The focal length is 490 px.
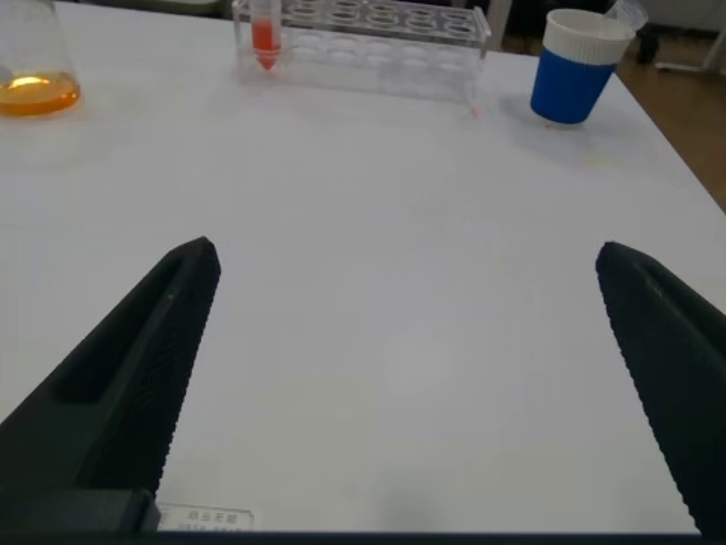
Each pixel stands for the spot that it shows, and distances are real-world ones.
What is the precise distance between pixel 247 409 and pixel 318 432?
3.7cm

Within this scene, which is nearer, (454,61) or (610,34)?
(610,34)

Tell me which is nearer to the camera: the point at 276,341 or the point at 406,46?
the point at 276,341

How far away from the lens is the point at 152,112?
442mm

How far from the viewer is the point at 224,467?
21.9cm

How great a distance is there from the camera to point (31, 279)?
11.39 inches

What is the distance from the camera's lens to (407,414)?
0.807 ft

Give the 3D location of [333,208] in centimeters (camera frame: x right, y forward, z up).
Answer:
(-2.2, 36.3, 4.7)

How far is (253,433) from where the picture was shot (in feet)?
0.762

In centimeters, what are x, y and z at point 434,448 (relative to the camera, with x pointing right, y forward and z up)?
(3.4, 23.4, -8.4)

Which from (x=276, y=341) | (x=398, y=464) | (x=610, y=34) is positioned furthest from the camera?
(x=610, y=34)

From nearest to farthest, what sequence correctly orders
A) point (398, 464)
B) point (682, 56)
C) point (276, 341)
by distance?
1. point (398, 464)
2. point (276, 341)
3. point (682, 56)

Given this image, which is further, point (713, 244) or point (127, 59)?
point (127, 59)

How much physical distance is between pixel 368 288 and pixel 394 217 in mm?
77

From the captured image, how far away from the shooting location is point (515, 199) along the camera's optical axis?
390 millimetres

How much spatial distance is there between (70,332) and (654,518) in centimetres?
30.4

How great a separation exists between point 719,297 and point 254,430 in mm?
314

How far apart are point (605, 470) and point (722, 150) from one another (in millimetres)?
2387

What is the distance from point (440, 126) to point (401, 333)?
26.0 centimetres

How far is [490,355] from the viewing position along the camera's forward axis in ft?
0.905

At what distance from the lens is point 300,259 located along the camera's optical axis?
321 millimetres

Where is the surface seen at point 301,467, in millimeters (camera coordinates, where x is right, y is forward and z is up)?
(-28, 222, -88)

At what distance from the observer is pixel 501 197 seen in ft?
1.279
